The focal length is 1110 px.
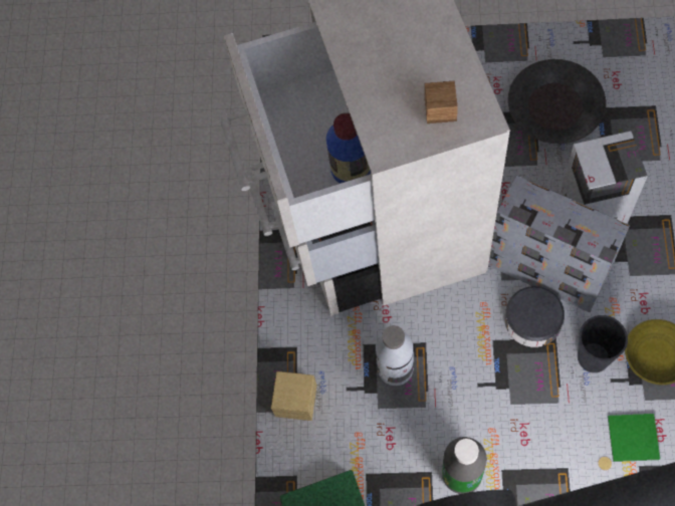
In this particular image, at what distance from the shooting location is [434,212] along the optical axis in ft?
4.615

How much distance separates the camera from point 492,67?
180.7 cm

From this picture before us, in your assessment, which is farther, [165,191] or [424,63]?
[165,191]

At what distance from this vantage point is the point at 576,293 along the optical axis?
160.0cm

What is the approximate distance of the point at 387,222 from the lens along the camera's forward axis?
138.9cm

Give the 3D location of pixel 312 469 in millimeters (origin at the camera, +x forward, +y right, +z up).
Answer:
(1576, -35, -307)

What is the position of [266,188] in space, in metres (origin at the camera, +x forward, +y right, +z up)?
(1.751, -0.112, 0.102)

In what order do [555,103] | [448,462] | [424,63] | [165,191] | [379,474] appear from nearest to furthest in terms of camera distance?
[424,63]
[448,462]
[379,474]
[555,103]
[165,191]

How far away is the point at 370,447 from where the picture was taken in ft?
5.193

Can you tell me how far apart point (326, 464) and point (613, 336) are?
0.444m

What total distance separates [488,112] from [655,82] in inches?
24.11

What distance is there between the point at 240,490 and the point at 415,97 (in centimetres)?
143.9

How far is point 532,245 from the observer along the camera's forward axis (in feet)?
5.019

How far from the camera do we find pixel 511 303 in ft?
5.295

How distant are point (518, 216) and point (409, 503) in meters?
0.428

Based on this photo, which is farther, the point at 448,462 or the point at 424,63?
the point at 448,462

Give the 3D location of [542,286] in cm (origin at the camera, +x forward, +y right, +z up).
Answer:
(163.9, 30.4, -5.0)

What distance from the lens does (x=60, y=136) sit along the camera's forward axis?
288.2 cm

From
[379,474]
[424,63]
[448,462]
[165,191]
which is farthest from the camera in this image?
[165,191]

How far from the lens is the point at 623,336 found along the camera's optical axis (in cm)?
153.3

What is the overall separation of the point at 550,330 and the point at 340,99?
457 mm

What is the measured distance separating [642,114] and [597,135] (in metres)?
0.081
